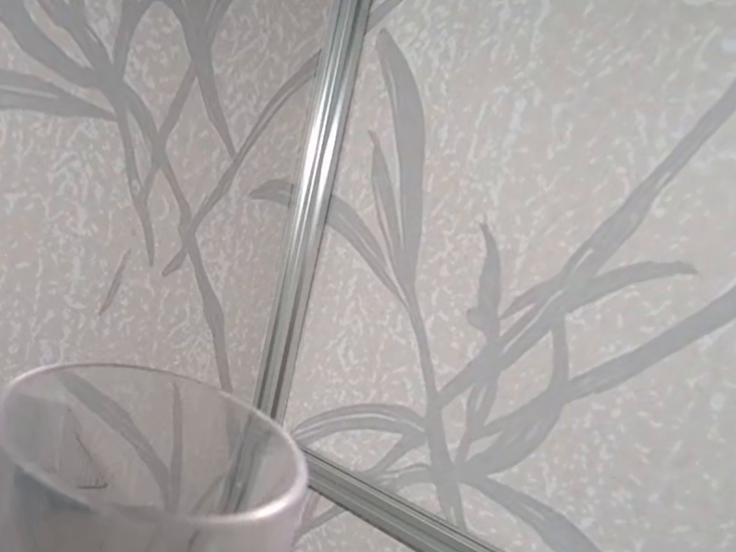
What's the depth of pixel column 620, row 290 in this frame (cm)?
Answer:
69.1
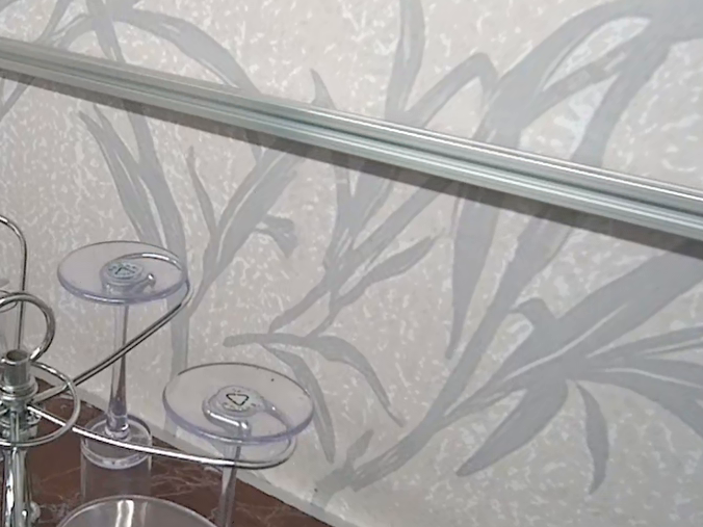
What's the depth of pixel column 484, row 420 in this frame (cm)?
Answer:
71.9
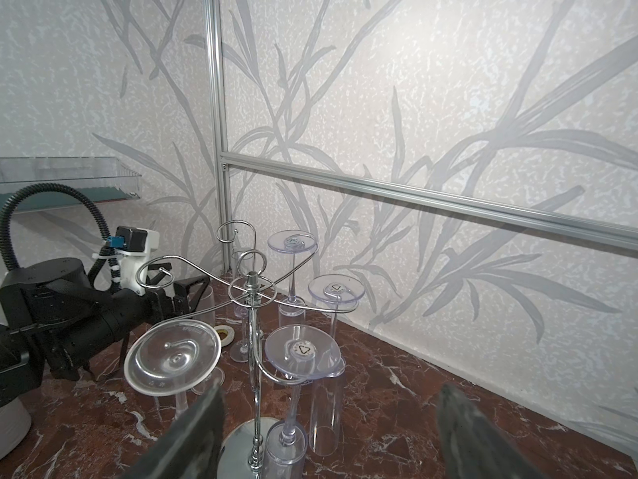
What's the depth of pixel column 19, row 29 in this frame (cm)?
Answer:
52.3
